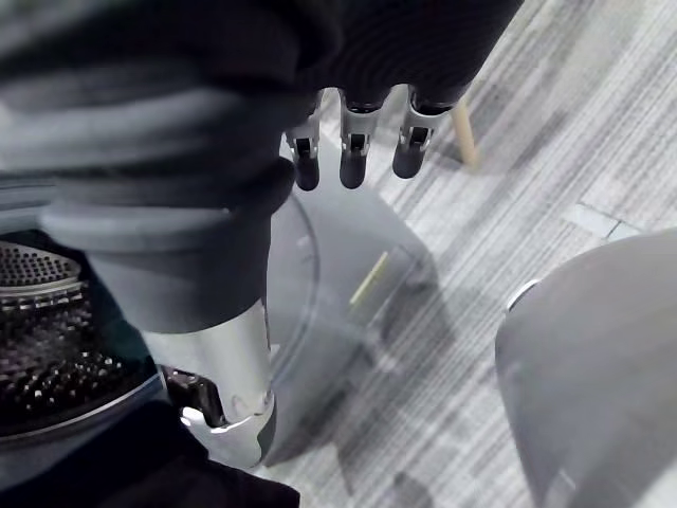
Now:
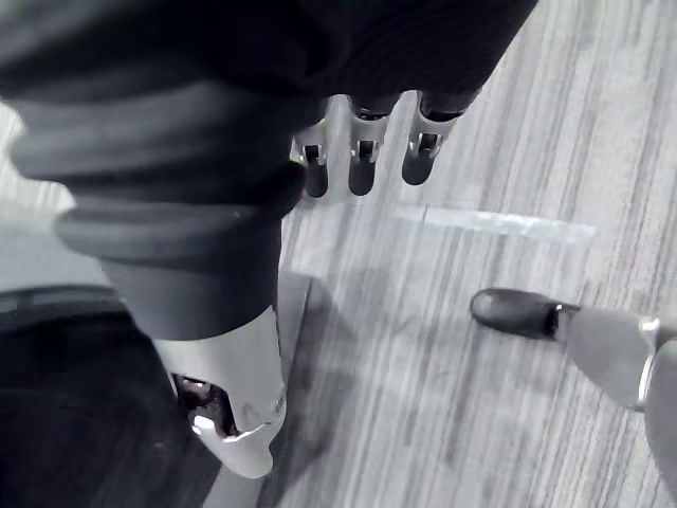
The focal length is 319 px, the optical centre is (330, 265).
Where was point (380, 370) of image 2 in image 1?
[471, 384]
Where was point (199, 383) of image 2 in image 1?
on the gripper
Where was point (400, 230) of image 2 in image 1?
[566, 233]
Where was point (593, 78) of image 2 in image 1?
out of view
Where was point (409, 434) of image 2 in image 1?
[481, 467]
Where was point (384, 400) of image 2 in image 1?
[463, 417]
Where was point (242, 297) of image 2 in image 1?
on the gripper
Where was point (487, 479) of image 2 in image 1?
out of view
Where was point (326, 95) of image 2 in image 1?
on the gripper
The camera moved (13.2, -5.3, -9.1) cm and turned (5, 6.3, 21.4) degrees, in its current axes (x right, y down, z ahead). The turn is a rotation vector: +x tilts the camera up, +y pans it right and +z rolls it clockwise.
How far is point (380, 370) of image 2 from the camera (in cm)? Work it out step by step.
Same point in image 1: (471, 384)
Lens distortion: small
Corrected for the turn = (471, 384) rotated by (-5, -6.3, -21.4) degrees = (472, 356)
Parallax in x = 472 − 380 = 92 px
Pixels from centre = 472 − 330 = 142 px
Depth = (focal length × move right − pixels from centre × move ahead) ÷ parallax = (319 × 13.2 − 142 × (-9.1)) ÷ 92 = (4210.8 − (-1292.2)) ÷ 92 = 5503 ÷ 92 = 59.8 cm
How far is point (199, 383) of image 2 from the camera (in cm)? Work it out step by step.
Same point in image 1: it moves with the camera, so can't triangulate
Estimated depth ≈ 6.9 cm
